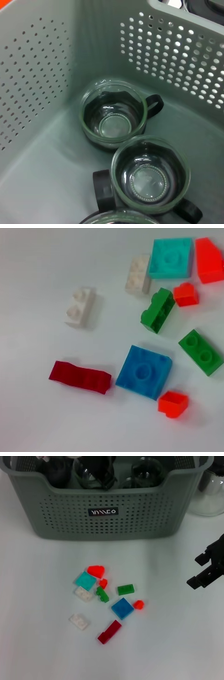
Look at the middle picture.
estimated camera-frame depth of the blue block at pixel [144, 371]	0.300 metres
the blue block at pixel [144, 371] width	0.034 metres
